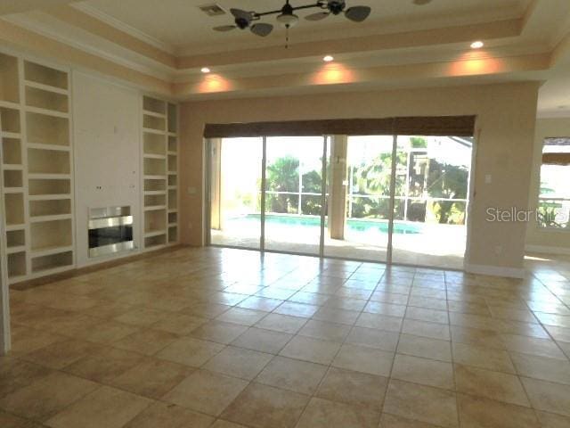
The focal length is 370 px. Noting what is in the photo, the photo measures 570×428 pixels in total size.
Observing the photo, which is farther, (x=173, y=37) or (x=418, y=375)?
(x=173, y=37)

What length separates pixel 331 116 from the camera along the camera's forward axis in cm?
616

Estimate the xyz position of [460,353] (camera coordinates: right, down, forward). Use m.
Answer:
(1.42, 1.12, 2.97)

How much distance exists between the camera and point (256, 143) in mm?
7035

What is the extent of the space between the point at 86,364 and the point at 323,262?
4.09 m

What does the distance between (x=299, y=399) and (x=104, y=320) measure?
2157mm

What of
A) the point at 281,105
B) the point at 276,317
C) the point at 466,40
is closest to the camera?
the point at 276,317

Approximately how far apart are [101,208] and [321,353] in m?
4.32

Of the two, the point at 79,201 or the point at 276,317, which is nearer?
the point at 276,317

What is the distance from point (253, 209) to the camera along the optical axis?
7426 mm

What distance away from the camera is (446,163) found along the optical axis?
5.99 meters

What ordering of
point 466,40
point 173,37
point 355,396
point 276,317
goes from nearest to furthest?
1. point 355,396
2. point 276,317
3. point 466,40
4. point 173,37

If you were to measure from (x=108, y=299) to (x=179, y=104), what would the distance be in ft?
14.3

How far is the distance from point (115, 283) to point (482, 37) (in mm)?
5476

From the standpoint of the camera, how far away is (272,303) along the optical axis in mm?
4035

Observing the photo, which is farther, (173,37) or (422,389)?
(173,37)

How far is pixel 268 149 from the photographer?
693 centimetres

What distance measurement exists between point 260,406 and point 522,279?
15.7 ft

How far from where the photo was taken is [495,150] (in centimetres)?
542

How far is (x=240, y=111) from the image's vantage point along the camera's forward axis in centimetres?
675

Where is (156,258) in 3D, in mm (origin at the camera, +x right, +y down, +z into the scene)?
(-2167, 742, 6195)

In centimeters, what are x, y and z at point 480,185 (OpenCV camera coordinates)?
(294, -42, 554)

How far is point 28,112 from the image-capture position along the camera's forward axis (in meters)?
4.89
